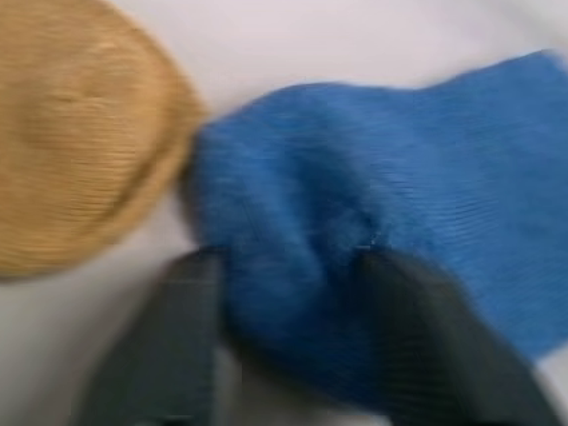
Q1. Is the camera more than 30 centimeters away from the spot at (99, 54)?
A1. No.

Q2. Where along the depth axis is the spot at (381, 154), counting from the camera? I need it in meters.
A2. 0.122

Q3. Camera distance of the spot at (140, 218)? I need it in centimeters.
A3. 9.6

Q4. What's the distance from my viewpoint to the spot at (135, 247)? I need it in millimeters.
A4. 94

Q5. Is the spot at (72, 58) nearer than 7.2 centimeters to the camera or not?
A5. No.

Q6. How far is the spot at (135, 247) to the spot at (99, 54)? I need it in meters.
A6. 0.039

